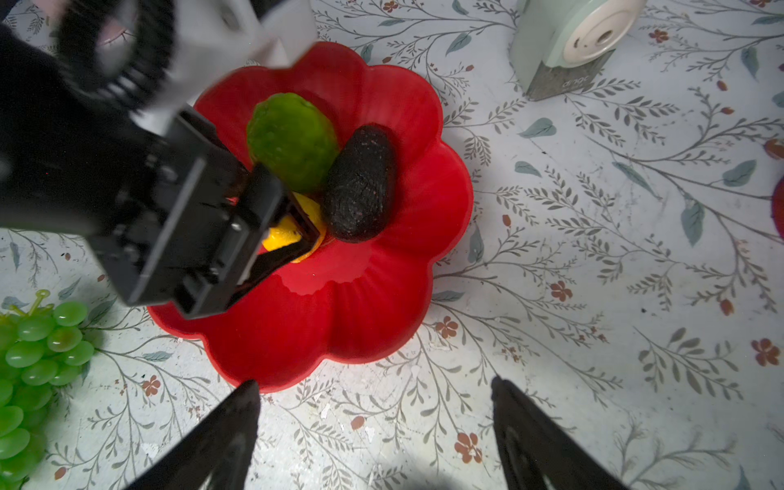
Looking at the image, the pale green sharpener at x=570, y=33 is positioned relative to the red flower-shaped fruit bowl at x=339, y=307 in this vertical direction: up.
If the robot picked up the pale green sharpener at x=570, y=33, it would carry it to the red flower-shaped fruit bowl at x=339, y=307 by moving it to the left in the frame.
